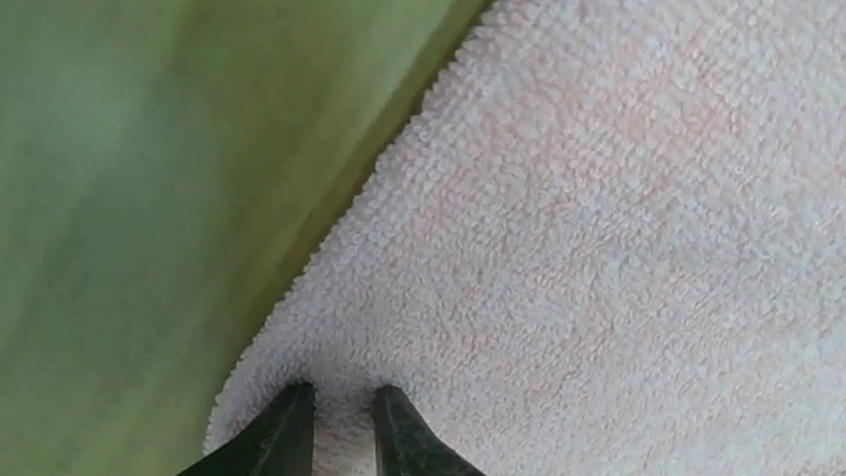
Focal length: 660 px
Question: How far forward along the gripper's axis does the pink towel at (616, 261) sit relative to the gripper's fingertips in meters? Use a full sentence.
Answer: Along the tool axis, the pink towel sits beyond the tool tip by 0.013 metres.

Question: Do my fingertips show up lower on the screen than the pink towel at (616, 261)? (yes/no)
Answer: Yes.

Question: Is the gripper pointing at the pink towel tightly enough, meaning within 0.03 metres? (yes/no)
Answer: No.

